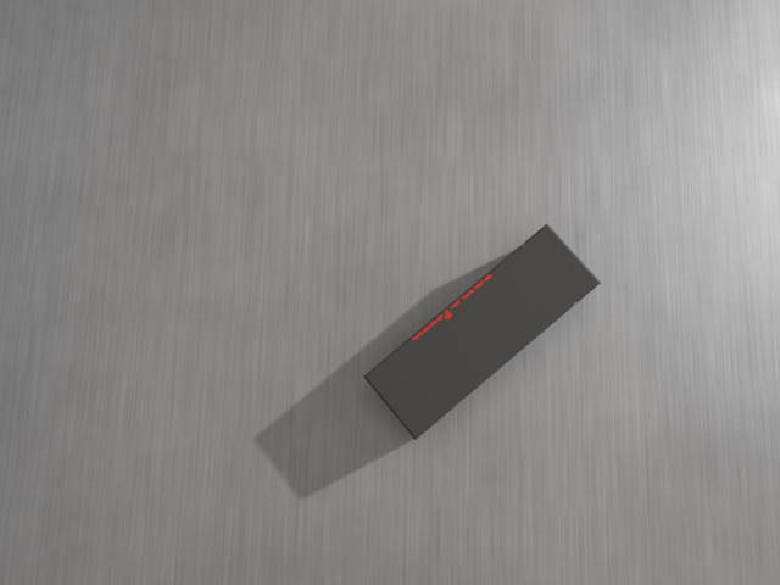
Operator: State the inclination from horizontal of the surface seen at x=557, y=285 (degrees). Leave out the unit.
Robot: 0
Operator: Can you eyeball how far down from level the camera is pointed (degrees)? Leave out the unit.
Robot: 80
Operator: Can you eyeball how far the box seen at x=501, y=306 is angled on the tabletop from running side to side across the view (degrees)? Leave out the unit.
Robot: 40
